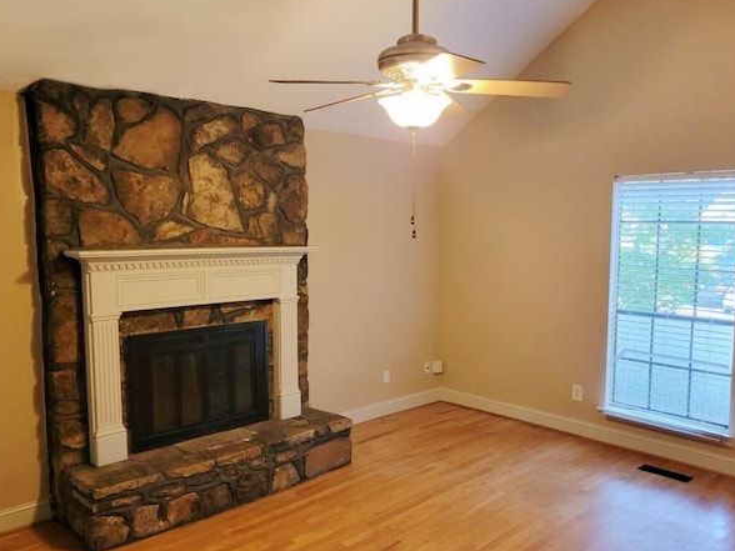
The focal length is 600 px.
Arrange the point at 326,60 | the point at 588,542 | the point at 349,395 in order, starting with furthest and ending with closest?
the point at 349,395 → the point at 326,60 → the point at 588,542

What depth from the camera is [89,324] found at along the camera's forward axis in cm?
326

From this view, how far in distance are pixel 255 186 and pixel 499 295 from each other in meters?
2.33

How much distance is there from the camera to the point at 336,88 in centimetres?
416

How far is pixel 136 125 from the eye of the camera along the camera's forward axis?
348 centimetres

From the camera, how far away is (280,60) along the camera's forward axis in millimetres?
3669

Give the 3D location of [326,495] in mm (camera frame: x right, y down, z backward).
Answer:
(-247, 1339, -3622)

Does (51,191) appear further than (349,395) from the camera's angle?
No

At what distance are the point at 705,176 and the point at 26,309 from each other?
4.19 m

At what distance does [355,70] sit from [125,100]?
1.49 meters

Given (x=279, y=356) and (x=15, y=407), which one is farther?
(x=279, y=356)

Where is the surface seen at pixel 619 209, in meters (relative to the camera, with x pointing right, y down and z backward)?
(1.85, -0.49, -4.37)

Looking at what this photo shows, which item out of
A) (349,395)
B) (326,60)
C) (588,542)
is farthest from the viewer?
(349,395)

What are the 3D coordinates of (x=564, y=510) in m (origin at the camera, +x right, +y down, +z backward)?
(1.13, 1.35, -3.42)

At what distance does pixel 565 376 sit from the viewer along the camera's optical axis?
4.76 meters

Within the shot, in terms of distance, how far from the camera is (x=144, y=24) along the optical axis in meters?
3.01

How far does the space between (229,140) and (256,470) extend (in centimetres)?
210

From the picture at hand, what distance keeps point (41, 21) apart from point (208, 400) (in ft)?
7.53

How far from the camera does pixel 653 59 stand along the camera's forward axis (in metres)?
4.10

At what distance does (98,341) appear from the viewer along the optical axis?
328cm

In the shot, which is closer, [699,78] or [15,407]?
[15,407]

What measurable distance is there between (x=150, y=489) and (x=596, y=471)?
9.22ft

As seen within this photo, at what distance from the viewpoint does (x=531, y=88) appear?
255 centimetres
